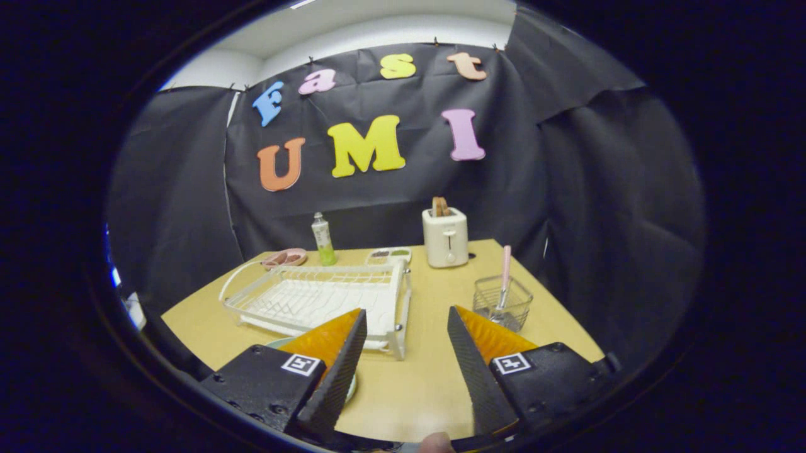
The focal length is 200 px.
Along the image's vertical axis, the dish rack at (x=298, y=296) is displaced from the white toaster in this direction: down.
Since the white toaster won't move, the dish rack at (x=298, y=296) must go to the right in the image to meet it.
